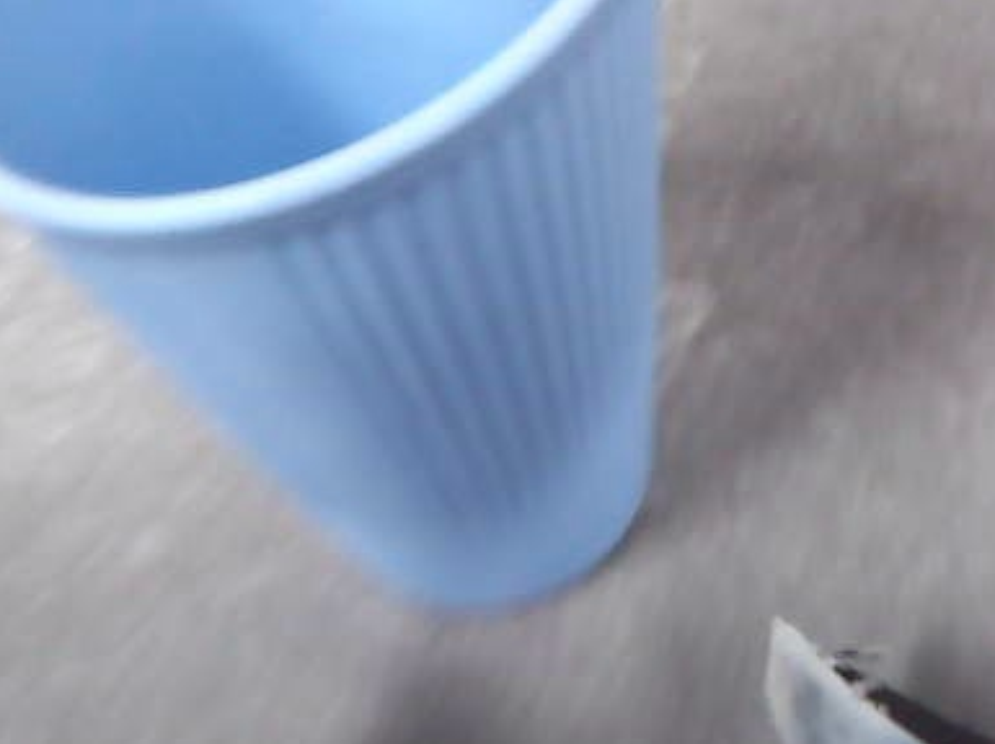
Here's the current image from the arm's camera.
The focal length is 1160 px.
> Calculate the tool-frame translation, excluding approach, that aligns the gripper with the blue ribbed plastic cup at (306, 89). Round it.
1 cm left; 6 cm up
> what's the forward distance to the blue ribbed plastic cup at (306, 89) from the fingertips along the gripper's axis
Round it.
7 cm
